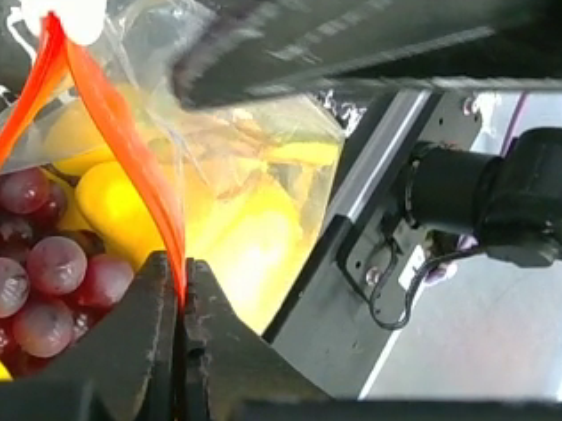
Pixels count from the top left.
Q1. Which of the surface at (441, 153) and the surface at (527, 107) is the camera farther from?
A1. the surface at (527, 107)

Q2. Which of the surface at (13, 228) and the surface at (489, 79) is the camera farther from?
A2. the surface at (13, 228)

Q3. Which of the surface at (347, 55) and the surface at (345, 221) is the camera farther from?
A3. the surface at (345, 221)

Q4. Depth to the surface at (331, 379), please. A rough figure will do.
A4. about 53 cm

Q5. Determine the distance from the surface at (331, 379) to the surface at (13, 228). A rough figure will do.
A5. about 32 cm

